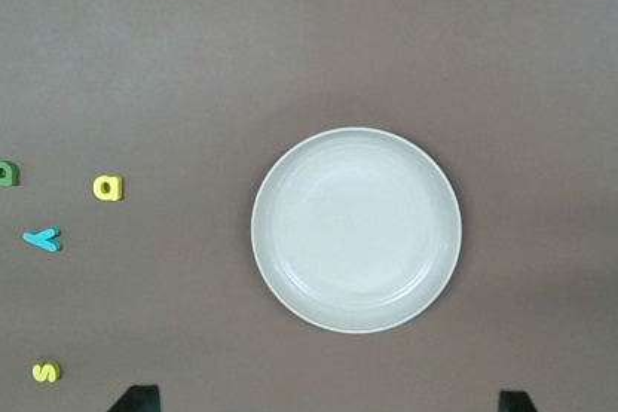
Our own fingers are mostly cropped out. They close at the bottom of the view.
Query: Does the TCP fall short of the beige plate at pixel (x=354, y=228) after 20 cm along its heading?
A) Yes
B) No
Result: A
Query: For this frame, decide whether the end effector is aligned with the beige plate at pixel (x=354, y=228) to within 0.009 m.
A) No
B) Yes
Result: A
